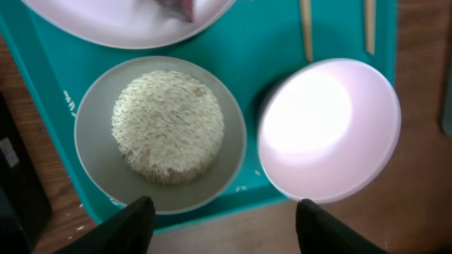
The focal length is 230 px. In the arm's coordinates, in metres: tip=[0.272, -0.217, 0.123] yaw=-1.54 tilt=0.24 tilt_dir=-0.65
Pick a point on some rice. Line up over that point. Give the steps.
Rice: at (168, 121)
Spot straight below the gripper: (206, 132)
Gap right in the image ≈ -0.032 m
Gap up in the image ≈ 0.011 m
Image right, in the arm's axes = (cos(yaw), sin(yaw)) = (cos(-1.54), sin(-1.54)) = (0.031, -1.000)
Image up, in the arm's axes = (-sin(yaw), cos(yaw)) = (1.000, 0.031)
Move = gap right × image right + gap up × image up = -0.032 × (0.031, -1.000) + 0.011 × (1.000, 0.031) = (0.010, 0.032) m
Target = tip + move = (0.272, -0.217) + (0.010, 0.032) = (0.282, -0.185) m
Distance to move = √(0.010² + 0.032²) = 0.034 m
Already lined up (within 0.02 m)? 0.034 ≥ 0.02, so no
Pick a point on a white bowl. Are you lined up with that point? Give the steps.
White bowl: at (330, 123)
Spot straight below the gripper: (206, 132)
Gap right in the image ≈ 0.117 m
Gap up in the image ≈ 0.005 m
Image right, in the arm's axes = (cos(yaw), sin(yaw)) = (cos(-1.54), sin(-1.54)) = (0.031, -1.000)
Image up, in the arm's axes = (-sin(yaw), cos(yaw)) = (1.000, 0.031)
Move = gap right × image right + gap up × image up = 0.117 × (0.031, -1.000) + 0.005 × (1.000, 0.031) = (0.009, -0.117) m
Target = tip + move = (0.272, -0.217) + (0.009, -0.117) = (0.281, -0.334) m
Distance to move = √(0.009² + (-0.117)²) = 0.117 m
Lined up (within 0.02 m)? 0.117 ≥ 0.02, so no
